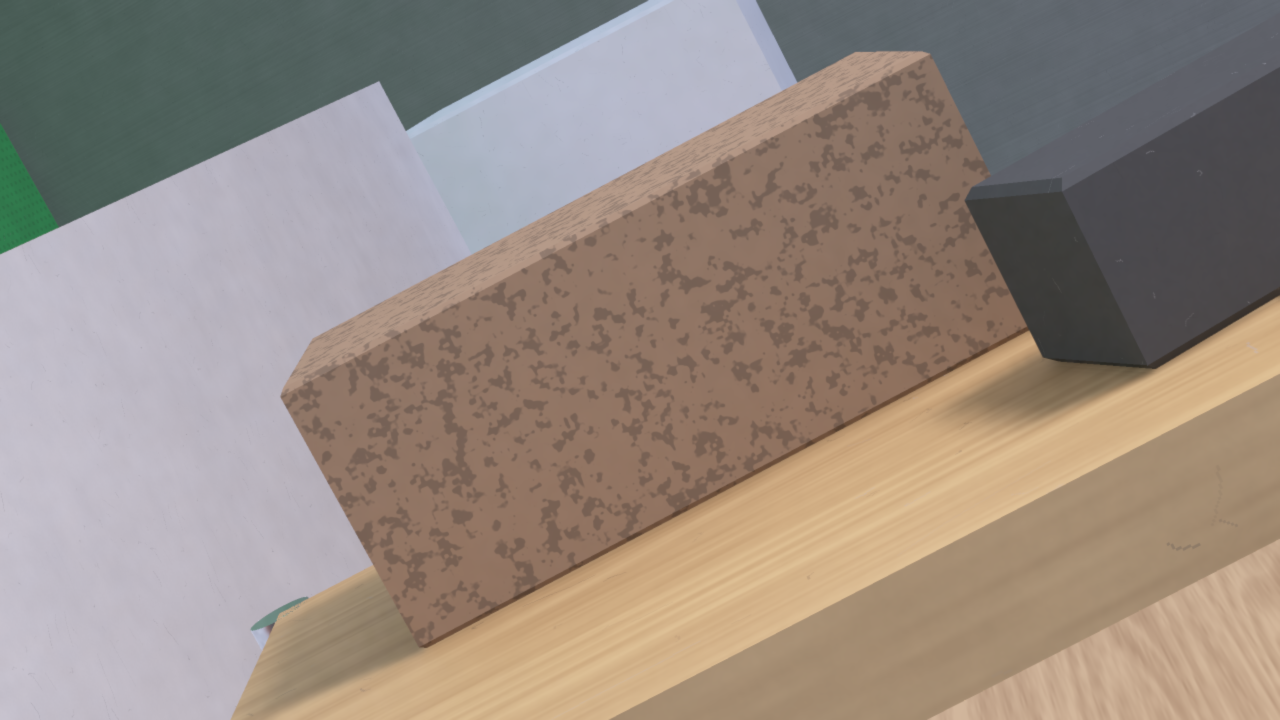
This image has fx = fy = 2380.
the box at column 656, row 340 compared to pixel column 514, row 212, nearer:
the box at column 656, row 340
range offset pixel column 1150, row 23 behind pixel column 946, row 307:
347 cm
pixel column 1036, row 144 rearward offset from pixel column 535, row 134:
177 cm
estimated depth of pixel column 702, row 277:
32 cm
